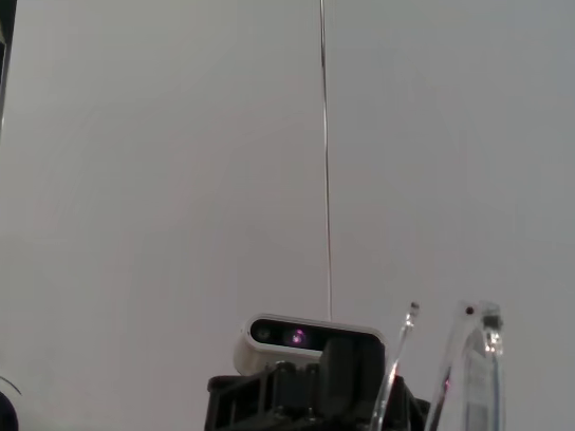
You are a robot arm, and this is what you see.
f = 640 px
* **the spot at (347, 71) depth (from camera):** 0.84 m
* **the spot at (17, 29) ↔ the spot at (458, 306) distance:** 0.66 m
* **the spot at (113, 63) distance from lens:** 0.84 m
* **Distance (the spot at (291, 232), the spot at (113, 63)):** 0.32 m
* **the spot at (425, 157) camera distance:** 0.81 m
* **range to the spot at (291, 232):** 0.78 m
